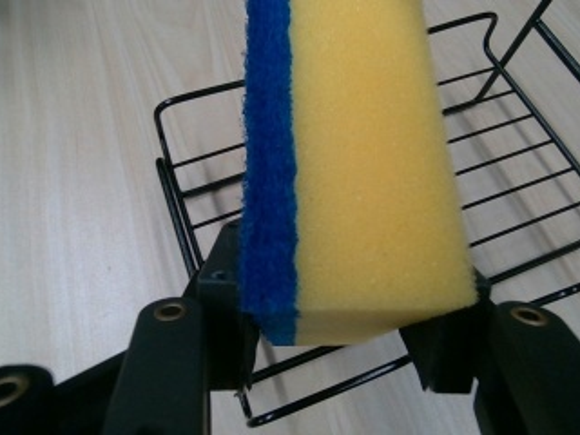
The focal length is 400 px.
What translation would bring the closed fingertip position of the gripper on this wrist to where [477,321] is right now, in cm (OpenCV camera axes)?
(2.7, 1.3, -4.0)

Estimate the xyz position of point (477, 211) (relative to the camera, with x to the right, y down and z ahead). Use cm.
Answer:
(11.0, -0.4, 23.1)

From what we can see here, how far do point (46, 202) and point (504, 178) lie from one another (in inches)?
10.78

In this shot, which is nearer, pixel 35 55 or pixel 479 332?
pixel 479 332

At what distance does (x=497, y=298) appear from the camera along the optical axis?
8.26 inches

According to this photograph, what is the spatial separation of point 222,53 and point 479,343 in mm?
256

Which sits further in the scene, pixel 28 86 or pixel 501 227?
pixel 28 86

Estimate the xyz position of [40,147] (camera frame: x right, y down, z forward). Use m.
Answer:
(-0.155, -0.044, 0.242)

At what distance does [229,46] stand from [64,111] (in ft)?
0.388

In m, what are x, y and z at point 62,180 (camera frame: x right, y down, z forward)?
(-0.136, -0.022, 0.233)

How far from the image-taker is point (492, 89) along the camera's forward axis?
26.8 cm

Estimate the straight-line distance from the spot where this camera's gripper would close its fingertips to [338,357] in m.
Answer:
0.106

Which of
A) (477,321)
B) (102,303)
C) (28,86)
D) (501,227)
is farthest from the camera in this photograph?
(28,86)

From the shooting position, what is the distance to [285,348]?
0.197 meters

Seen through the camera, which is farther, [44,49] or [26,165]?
[44,49]

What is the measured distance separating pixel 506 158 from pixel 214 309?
233 millimetres

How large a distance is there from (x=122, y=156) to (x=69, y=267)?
0.072 meters

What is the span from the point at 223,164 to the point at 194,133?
0.097 feet

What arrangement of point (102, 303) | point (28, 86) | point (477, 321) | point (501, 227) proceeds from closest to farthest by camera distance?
point (477, 321) → point (102, 303) → point (501, 227) → point (28, 86)

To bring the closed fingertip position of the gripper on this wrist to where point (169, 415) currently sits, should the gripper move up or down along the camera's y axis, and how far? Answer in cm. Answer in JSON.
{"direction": "down", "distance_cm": 1.8}

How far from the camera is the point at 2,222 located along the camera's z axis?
0.730ft

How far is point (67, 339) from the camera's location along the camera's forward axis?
198mm

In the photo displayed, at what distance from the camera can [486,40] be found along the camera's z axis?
23.5cm

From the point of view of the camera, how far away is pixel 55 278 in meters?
0.210

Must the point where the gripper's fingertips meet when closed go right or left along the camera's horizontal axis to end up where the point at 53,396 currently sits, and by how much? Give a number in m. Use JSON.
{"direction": "left", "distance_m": 0.043}

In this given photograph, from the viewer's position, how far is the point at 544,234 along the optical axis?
226mm

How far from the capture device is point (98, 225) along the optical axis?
222 mm
